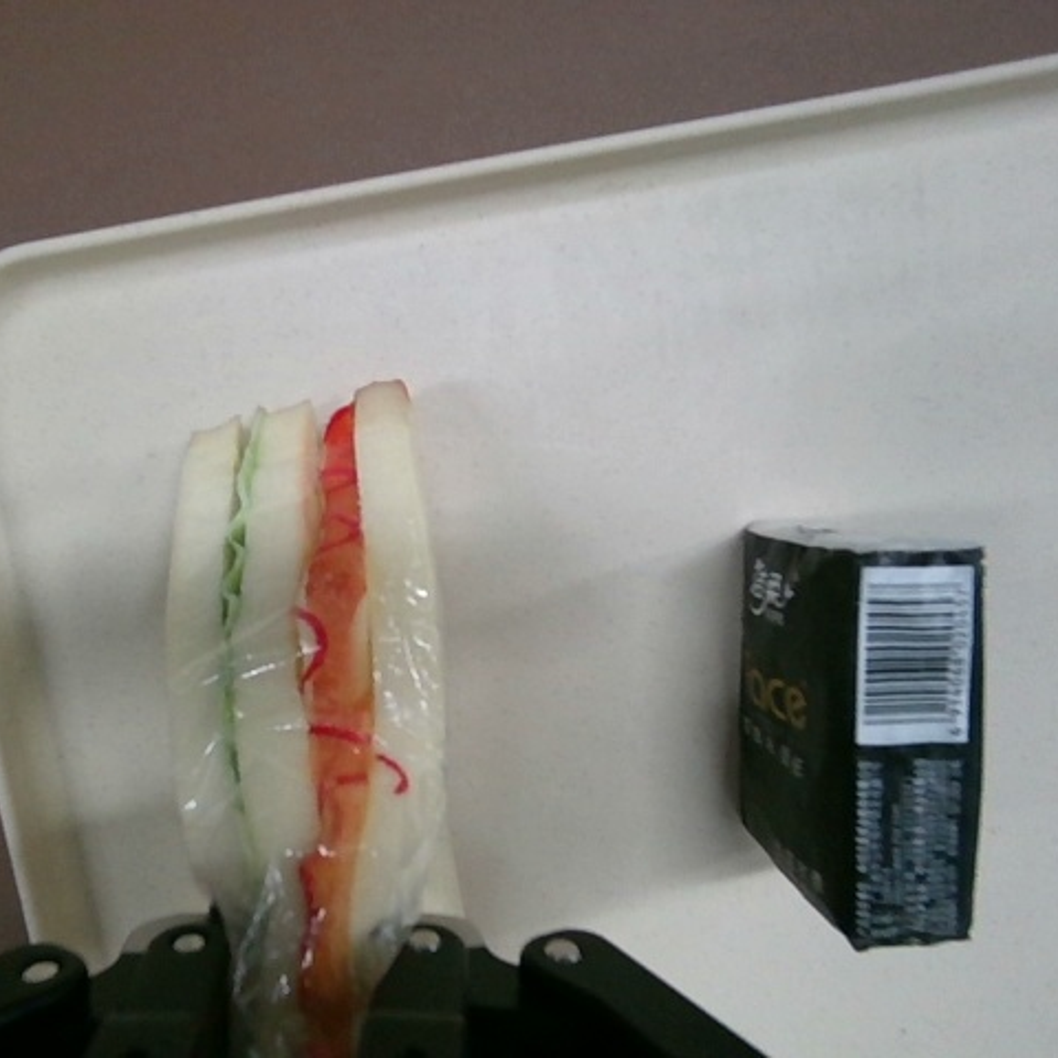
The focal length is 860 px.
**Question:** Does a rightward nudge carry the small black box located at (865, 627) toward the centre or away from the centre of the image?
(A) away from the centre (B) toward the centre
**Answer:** (A)

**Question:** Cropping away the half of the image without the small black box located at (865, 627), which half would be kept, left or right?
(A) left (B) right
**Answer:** (B)

